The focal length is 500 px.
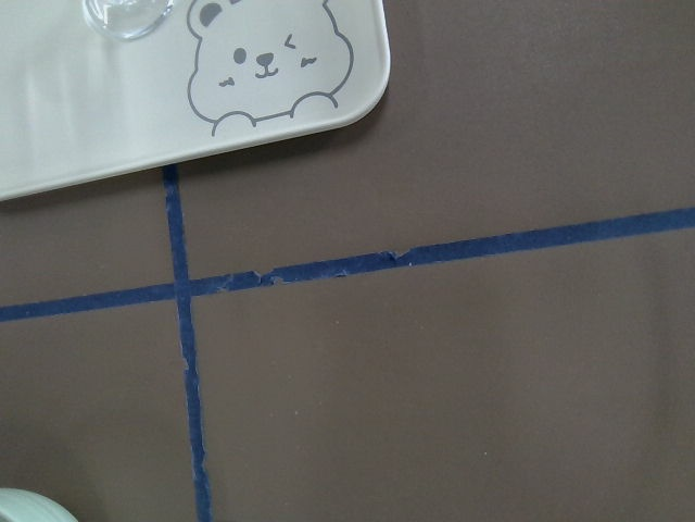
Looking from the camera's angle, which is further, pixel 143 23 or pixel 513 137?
pixel 143 23

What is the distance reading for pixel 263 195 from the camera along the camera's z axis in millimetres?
295

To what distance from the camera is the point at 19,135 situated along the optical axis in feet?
1.096

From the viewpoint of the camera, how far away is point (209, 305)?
30.0 centimetres

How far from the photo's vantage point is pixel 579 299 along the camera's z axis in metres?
0.254

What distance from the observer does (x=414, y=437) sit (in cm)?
27.0

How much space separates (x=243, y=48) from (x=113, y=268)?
158 millimetres

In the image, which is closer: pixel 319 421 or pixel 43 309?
pixel 319 421

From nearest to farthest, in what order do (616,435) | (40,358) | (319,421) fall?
(616,435) → (319,421) → (40,358)

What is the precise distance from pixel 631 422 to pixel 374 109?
0.688ft

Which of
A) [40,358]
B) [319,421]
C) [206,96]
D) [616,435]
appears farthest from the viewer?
[40,358]

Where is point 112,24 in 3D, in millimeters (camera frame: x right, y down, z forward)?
(-152, -151, 322)

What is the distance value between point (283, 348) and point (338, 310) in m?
0.039

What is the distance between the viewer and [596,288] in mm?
253

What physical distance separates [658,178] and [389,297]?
147 millimetres

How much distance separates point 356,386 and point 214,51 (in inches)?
8.51

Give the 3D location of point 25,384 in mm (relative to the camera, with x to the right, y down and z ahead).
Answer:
(-212, 82, 328)

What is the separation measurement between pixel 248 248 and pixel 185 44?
13.4 cm

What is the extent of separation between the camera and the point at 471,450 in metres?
0.263

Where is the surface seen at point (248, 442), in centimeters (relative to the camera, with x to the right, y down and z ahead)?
(-5.8, 10.6, 29.1)

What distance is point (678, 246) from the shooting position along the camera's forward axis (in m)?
0.245

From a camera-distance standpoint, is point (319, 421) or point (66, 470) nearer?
point (319, 421)

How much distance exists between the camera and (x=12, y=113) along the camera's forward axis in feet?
1.103
